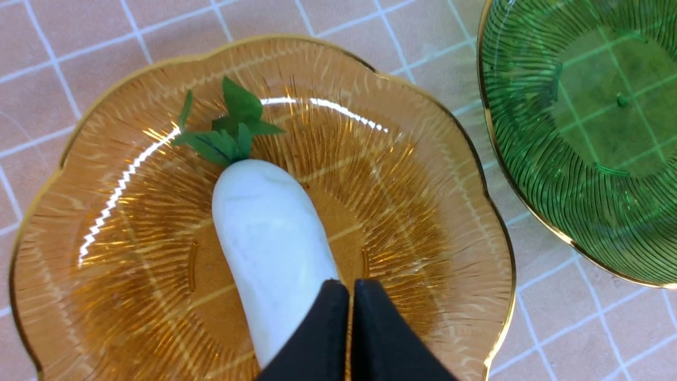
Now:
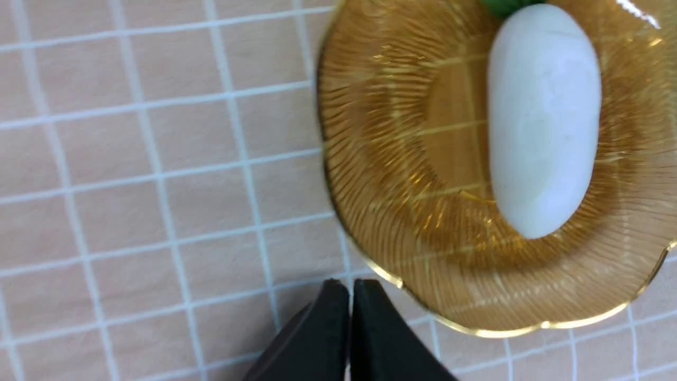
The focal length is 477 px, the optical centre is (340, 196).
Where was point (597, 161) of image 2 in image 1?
[403, 274]
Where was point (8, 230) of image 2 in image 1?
out of view
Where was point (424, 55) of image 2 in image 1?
[175, 225]
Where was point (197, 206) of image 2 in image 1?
out of view
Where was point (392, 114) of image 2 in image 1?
[154, 296]
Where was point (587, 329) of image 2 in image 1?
out of view
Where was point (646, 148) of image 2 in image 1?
[447, 248]
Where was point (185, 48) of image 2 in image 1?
out of view
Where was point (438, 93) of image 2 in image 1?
[203, 257]
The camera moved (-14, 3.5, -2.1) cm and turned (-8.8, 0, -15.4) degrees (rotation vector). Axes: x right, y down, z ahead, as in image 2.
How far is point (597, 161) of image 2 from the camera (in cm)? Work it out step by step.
Same point in image 1: (403, 274)
Lens distortion: small
With the camera's turn undone = (403, 274) rotated by (8.8, 0, 15.4) degrees = (389, 215)
Parallax in x = 389 − 597 = -208 px
Pixels from centre = 389 − 340 = 49 px
Depth = (focal length × move right − pixels from centre × move ahead) ÷ parallax = (477 × (-14) − 49 × (-2.1)) ÷ (-208) = (-6678 − (-102.9)) ÷ (-208) = -6575.1 ÷ (-208) = 31.6 cm
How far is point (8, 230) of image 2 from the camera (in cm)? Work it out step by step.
Same point in image 1: out of view, so can't triangulate
Estimated depth ≈ 25.9 cm
